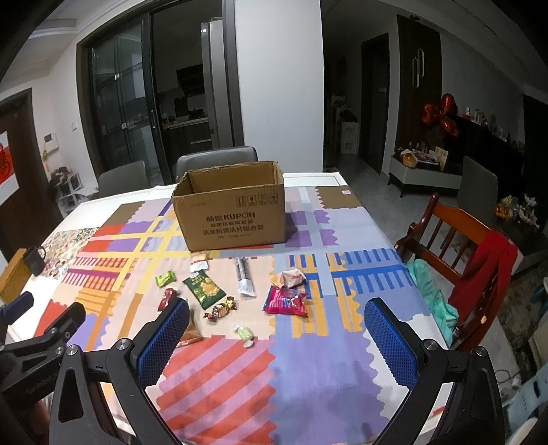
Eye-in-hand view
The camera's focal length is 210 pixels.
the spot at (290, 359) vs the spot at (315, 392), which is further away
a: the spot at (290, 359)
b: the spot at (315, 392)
a
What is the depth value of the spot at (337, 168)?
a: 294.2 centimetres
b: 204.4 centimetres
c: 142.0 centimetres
a
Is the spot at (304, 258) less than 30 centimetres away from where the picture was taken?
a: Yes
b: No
b
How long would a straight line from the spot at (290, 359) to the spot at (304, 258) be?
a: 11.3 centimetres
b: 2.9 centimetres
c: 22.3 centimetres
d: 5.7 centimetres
c
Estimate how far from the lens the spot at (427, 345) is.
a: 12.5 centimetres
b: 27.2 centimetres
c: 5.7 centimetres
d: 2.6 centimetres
c
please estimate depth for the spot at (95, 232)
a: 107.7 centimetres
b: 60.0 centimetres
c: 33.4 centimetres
b
